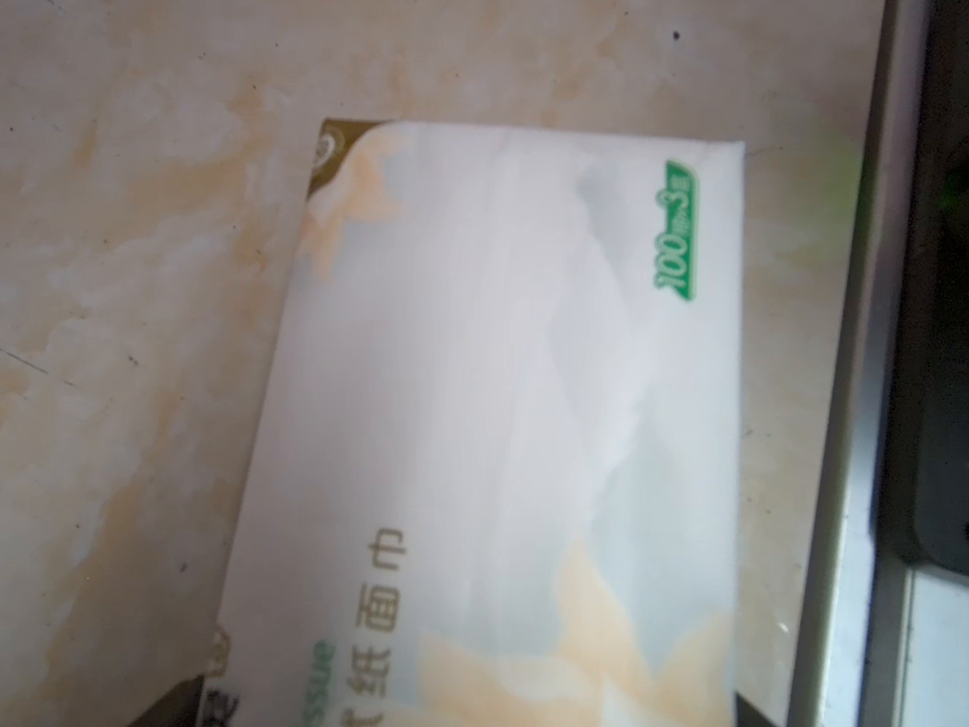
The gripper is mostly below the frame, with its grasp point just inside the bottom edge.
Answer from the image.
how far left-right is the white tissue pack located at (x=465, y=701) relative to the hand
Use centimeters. right 0.3
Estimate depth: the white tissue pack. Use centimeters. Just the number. 7.1
